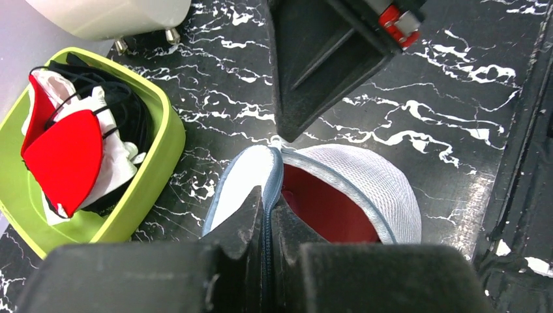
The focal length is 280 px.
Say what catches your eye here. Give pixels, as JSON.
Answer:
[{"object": "bra", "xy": [323, 210]}]

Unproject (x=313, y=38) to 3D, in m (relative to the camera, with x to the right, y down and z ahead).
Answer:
(0.021, -0.062, 0.144)

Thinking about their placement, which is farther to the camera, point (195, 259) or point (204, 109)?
point (204, 109)

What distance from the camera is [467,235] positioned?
285 mm

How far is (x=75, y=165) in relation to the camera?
34.8 cm

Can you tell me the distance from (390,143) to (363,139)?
1.27 inches

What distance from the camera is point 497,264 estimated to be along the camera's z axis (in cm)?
27.1

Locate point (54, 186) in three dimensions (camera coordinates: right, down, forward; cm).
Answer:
(-27.7, 3.4, 35.5)

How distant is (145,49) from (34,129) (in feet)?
0.824

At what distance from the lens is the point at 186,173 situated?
1.398 feet

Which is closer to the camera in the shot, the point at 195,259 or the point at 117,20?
the point at 195,259

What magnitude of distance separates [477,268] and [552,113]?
0.594 ft

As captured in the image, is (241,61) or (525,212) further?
(241,61)

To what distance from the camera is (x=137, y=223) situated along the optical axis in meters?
0.411

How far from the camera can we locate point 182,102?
47.4 centimetres

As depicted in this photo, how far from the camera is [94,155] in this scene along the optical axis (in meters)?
0.338

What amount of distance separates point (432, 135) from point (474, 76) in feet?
0.287

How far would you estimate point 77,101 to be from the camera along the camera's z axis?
43.0 centimetres
